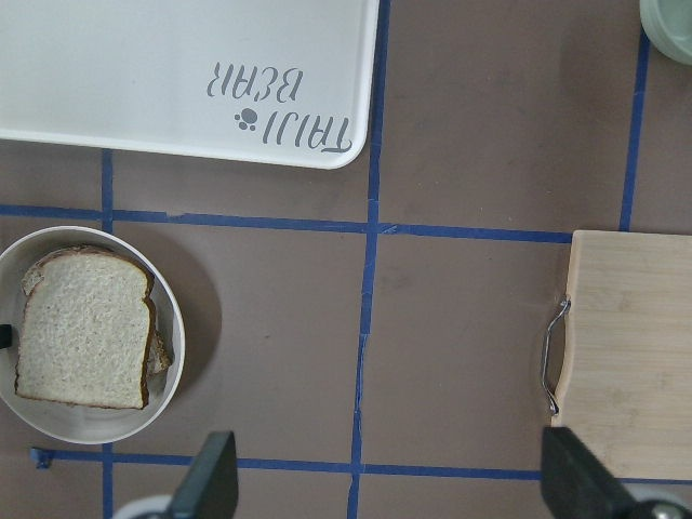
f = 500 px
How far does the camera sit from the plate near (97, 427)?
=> approximately 47.2 cm
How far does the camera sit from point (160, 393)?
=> approximately 47.5 cm
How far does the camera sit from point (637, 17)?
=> approximately 44.8 cm
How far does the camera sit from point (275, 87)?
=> approximately 44.9 cm
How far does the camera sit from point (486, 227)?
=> approximately 47.0 cm
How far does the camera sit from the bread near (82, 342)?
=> approximately 45.0 cm
